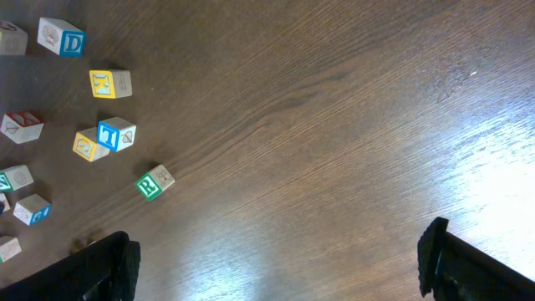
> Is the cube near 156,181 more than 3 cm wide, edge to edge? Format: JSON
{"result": true}
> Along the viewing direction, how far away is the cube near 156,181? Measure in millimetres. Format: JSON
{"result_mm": 339}
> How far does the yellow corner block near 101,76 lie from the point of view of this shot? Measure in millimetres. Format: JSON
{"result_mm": 305}
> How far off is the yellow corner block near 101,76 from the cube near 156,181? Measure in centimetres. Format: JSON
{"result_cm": 13.6}
